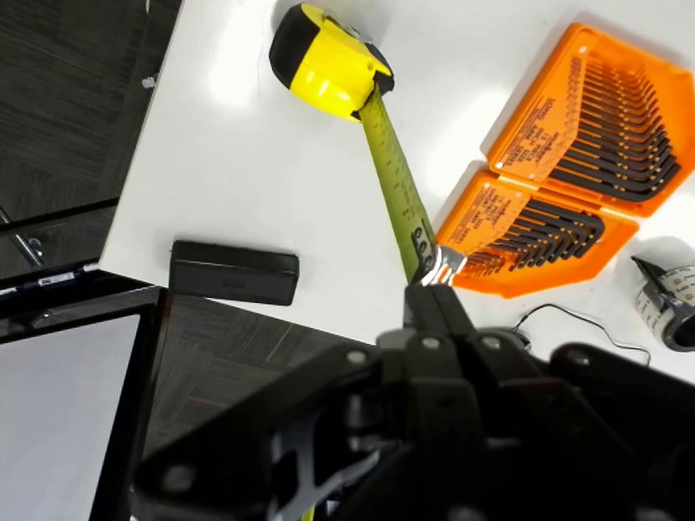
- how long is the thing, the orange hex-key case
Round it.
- ~27cm
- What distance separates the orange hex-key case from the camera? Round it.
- ~45cm
